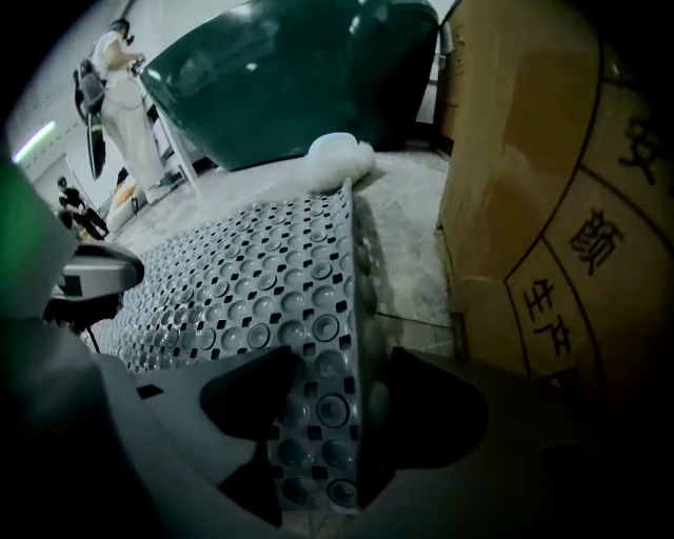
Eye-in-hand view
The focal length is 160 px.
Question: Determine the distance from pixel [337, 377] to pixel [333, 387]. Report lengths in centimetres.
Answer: 0.7 centimetres

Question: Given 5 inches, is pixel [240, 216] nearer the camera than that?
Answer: nope

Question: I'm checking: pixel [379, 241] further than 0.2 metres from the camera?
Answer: nope

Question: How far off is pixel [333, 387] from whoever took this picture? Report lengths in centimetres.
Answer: 8.9 centimetres or so.

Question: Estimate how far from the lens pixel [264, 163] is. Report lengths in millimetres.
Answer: That's 507 millimetres.

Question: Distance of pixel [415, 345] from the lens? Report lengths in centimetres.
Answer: 10.2 centimetres.

